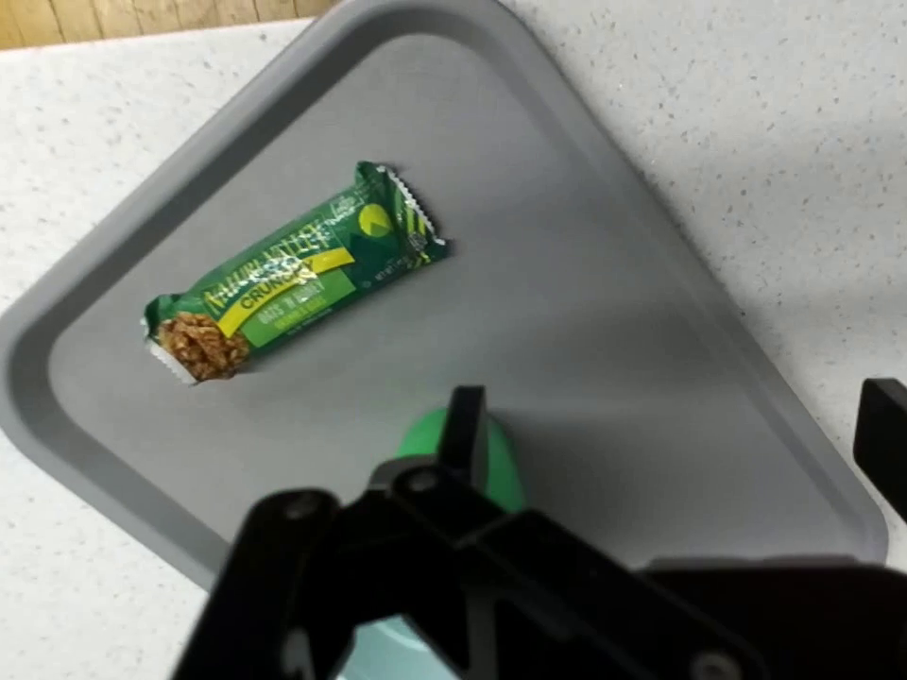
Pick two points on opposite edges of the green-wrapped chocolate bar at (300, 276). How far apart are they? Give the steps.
True size ≈ 13.1 cm
Edges: (168, 365), (414, 201)
Size in pixels = √((414 - 168)² + (365 - 201)²) = 296 px
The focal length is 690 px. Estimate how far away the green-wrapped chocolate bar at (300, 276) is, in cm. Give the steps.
Distance = focal length × true size / size in pixels = 690 × 13.1 / 296 = 30.5 cm
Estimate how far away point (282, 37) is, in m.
0.28
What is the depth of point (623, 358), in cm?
34.6
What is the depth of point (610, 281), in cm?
33.0
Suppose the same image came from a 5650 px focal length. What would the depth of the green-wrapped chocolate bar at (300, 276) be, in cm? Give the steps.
Distance = focal length × true size / size in pixels = 5650 × 13.1 / 296 = 250.1 cm
